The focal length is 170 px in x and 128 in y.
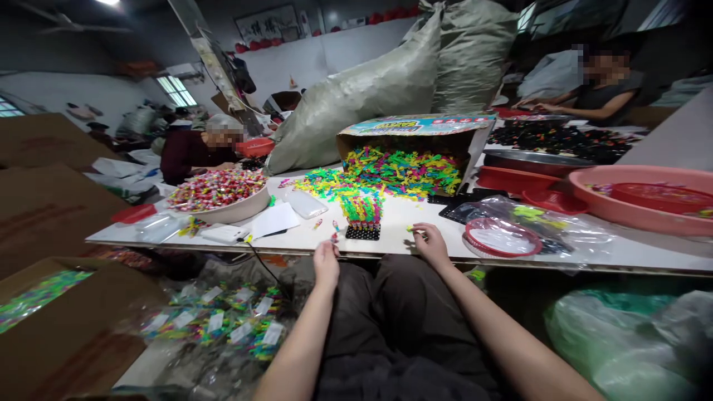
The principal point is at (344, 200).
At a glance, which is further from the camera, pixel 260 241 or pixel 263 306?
pixel 263 306

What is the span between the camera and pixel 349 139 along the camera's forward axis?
2.473 ft

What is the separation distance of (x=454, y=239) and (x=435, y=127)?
17.82 inches

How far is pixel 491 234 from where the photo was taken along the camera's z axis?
17.16 inches

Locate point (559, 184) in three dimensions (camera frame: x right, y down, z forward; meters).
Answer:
(0.698, -0.071, 0.566)

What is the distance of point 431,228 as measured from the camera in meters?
0.394

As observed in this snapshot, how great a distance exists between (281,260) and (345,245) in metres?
0.762

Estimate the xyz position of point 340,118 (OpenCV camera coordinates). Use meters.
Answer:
(-0.019, -0.513, 0.816)

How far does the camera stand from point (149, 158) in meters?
2.434

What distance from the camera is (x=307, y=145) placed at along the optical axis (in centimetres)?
86.8

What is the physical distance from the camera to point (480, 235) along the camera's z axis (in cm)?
44.5

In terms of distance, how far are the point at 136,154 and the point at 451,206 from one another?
3.567m

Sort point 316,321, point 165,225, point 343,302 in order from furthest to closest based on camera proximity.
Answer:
point 165,225
point 343,302
point 316,321

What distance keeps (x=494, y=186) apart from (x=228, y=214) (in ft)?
3.296

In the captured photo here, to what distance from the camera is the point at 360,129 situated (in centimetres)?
68.4

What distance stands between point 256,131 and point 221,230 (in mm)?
1533

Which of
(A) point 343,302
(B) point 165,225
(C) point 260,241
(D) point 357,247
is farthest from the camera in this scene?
(B) point 165,225

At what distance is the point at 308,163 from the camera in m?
0.982

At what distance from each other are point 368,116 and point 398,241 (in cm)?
77.7

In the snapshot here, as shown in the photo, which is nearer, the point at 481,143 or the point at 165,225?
the point at 481,143

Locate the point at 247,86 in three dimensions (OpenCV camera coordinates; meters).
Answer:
(-0.763, -1.197, 1.363)

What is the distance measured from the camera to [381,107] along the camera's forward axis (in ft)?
2.713

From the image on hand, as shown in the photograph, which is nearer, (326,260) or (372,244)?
(326,260)
